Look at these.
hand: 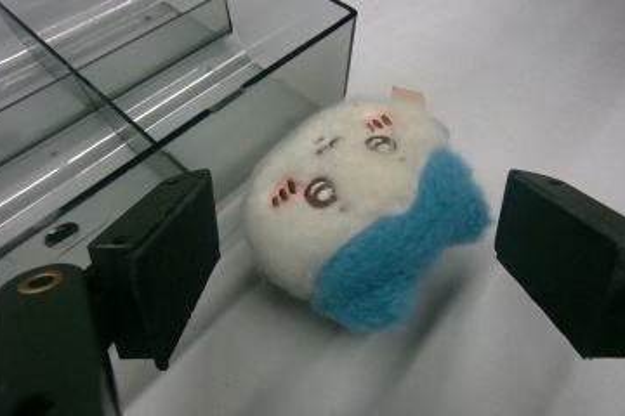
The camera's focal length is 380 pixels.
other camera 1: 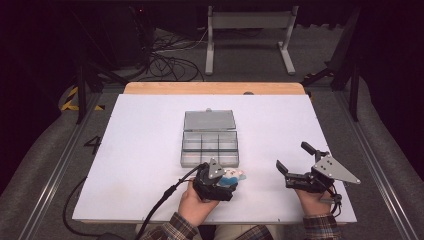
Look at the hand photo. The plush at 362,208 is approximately 2.4 inches in width.
